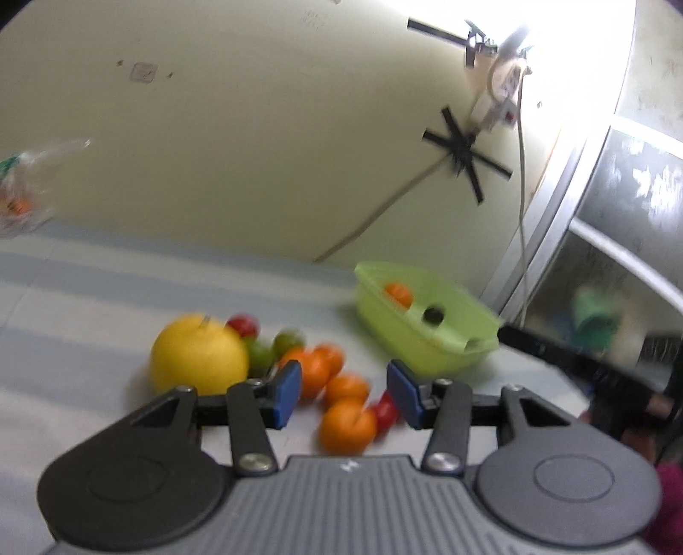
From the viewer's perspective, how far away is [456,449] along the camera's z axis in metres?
0.064

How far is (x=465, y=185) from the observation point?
54.2 cm

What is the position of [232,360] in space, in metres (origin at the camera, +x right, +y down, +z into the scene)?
(-0.071, 0.041, 0.182)

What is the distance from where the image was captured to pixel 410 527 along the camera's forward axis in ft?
0.139

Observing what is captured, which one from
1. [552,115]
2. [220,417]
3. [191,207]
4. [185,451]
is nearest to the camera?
[185,451]

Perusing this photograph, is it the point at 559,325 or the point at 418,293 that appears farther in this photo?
the point at 559,325

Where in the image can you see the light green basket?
(431, 346)

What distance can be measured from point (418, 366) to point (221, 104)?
15.55 inches

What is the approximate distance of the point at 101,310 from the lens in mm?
221

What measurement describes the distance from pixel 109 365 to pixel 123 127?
309 mm

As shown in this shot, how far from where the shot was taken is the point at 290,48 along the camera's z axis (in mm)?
319

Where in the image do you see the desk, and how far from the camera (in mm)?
(77, 282), 232 mm

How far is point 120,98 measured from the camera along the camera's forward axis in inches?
10.53

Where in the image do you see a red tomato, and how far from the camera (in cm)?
(244, 325), 25.0 cm

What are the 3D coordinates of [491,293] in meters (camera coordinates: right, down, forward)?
(0.342, -0.002, 0.712)

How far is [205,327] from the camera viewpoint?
0.586 feet

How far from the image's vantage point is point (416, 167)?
48.7cm

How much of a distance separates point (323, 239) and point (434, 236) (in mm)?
219

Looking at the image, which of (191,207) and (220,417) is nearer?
(220,417)

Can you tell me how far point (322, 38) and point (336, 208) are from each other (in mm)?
262

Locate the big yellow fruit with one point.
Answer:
[199, 354]
